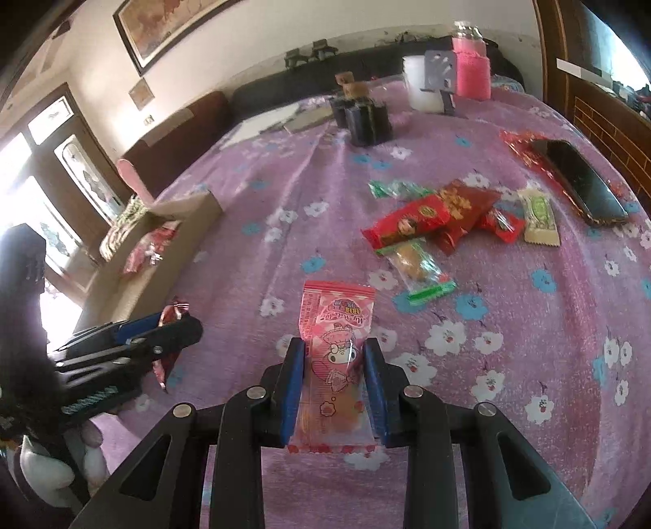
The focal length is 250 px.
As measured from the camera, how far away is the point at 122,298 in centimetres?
27.8

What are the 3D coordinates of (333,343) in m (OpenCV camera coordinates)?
(0.001, 0.031, 0.119)

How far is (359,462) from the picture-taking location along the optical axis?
111 mm

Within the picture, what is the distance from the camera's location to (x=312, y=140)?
1.234 feet

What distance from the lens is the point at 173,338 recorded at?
13.2 centimetres

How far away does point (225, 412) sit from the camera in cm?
6.6

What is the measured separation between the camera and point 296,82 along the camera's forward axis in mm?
1176

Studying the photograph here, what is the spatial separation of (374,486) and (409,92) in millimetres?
512

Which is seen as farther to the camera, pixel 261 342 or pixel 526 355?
pixel 261 342

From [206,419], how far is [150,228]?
452 millimetres

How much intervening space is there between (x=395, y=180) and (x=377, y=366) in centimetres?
21.2

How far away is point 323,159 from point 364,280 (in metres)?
0.208

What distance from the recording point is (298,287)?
0.199 meters

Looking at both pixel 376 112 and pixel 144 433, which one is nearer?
pixel 144 433

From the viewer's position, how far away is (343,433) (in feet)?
0.333

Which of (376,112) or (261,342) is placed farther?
(376,112)

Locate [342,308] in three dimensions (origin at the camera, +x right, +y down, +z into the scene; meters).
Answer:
(0.006, 0.015, 0.132)

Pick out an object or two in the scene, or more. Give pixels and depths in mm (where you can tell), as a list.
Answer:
- pink container (472,69)
- pink cartoon-printed snack packet (336,346): 118 mm
- white cup (421,84): 297 mm
- dark phone (582,183)
